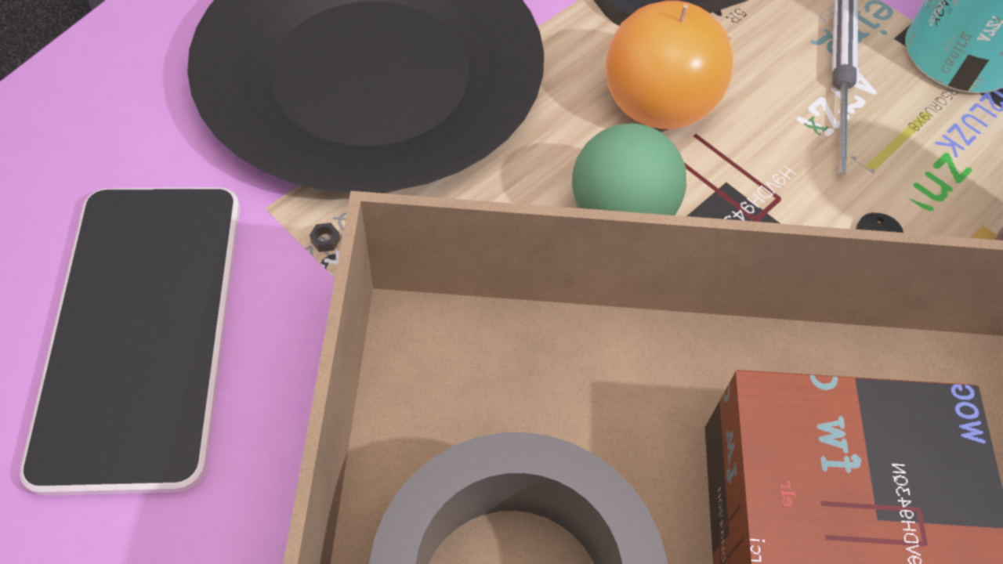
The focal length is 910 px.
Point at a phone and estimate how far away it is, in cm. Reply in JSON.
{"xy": [135, 345], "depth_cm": 41.8}
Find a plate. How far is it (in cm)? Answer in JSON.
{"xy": [364, 86], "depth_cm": 51.2}
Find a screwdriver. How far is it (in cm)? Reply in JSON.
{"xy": [845, 64], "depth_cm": 52.5}
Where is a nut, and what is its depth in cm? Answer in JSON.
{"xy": [324, 230], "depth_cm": 46.1}
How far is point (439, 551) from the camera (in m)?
0.381
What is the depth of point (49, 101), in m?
0.501
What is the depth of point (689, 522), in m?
0.392
